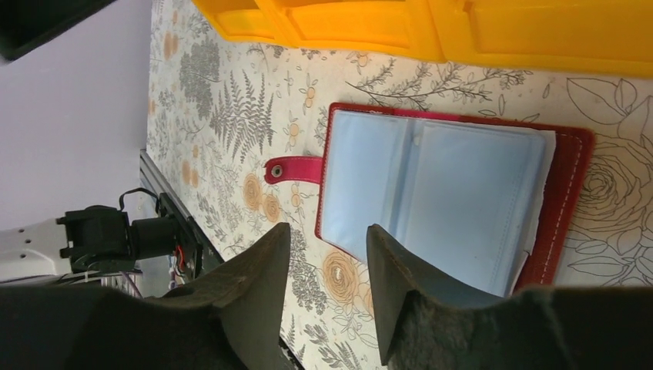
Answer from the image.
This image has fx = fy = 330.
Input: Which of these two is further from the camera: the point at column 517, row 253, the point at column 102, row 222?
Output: point at column 102, row 222
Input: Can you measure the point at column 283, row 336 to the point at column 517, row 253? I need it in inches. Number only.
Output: 9.6
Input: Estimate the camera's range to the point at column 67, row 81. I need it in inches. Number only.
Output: 24.1
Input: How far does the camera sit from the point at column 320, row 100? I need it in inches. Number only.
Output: 10.2
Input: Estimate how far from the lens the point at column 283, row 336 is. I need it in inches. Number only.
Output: 12.6
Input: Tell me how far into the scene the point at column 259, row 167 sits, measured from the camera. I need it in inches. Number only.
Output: 13.2
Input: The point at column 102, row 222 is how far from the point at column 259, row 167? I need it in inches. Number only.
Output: 11.0
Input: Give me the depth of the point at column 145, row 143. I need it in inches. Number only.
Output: 29.3
